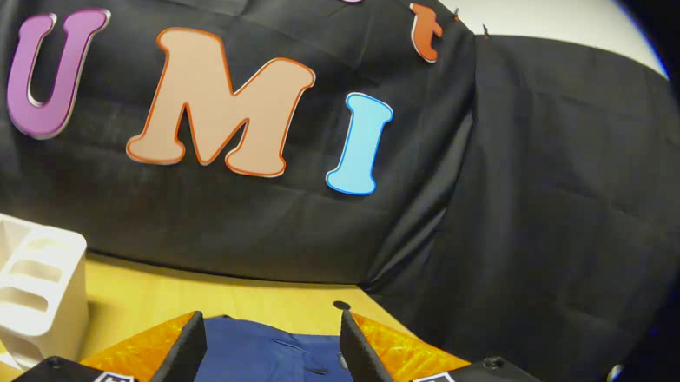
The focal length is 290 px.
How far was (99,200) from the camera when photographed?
0.428 metres

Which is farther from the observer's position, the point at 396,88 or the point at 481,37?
the point at 481,37

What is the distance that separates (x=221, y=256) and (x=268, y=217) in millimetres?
163

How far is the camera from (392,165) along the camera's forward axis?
32.63 inches

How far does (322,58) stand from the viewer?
0.600 m

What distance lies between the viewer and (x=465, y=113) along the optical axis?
38.24 inches

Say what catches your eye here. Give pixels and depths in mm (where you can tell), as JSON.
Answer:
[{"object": "white bookshelf", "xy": [23, 294]}, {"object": "yellow wooden table", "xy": [207, 299], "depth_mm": 533}]

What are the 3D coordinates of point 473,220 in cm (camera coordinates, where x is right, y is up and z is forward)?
(51.2, -11.7, 97.6)

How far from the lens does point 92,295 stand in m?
0.343

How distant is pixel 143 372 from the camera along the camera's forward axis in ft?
0.195

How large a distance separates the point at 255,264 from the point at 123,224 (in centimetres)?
35.2

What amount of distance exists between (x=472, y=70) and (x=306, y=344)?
1.173 m

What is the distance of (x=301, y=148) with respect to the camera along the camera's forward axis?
2.156 feet

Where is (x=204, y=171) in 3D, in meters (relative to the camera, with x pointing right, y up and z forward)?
(-0.283, 0.049, 0.541)

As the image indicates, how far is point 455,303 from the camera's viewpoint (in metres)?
0.960

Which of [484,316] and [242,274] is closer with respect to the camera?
[242,274]

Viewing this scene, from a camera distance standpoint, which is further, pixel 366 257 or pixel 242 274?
pixel 366 257

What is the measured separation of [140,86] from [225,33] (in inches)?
8.44
